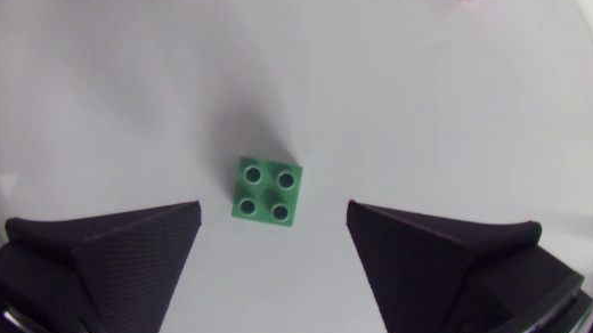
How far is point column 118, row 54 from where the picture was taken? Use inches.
5.3 inches
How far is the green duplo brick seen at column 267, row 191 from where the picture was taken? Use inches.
4.9 inches
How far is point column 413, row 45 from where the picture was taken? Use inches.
5.9 inches
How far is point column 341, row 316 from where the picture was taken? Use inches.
6.0 inches
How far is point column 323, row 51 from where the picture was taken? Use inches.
5.7 inches
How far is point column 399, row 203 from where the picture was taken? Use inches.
6.0 inches
